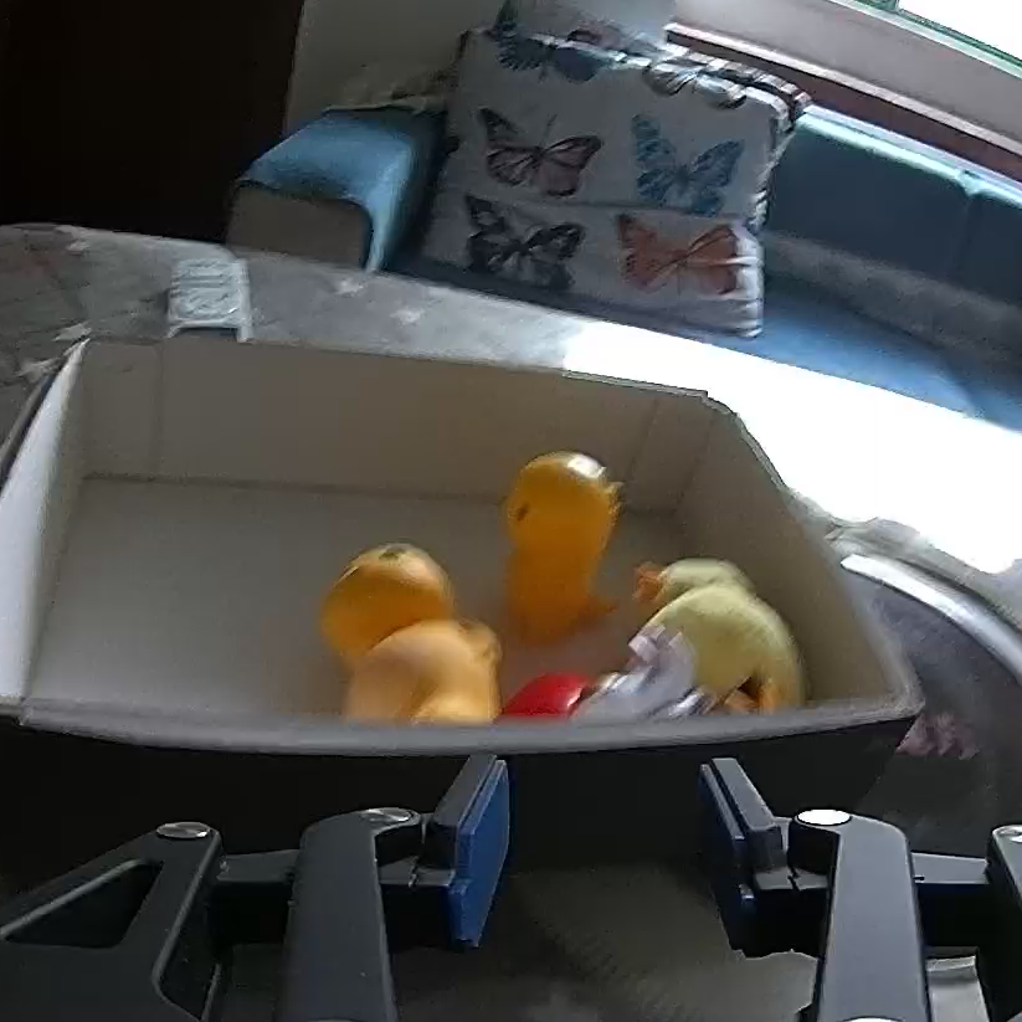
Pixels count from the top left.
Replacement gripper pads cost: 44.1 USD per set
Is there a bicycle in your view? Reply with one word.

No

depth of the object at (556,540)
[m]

Approx. 0.313m

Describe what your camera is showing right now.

An open box holding several yellow and orange toys sits in front of a two-jawed gripper, with a blue sofa and a patterned cushion behind it.

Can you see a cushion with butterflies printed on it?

Yes, there is a cushion with butterflies on it in the background.

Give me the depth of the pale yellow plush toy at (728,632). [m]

Approx. 0.293m

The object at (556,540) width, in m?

Approx. 0.034m

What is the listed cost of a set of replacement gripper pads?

44.1 USD per set

